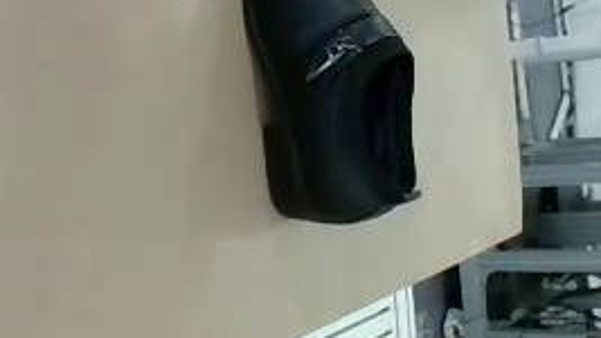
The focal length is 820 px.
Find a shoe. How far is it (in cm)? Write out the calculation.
Position in the image: (334, 64)
Endpoints: (254, 54), (397, 34)
Span in pixels = √((397 − 254)² + (54 − 34)²) = 144 px
Physical span ≈ 10.4 cm
Depth = focal length × physical span ÷ span in pixels = 820 × 10.4 ÷ 144 = 59.2 cm
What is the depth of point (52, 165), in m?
0.46
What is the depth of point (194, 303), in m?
0.54
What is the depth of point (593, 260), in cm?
255.8
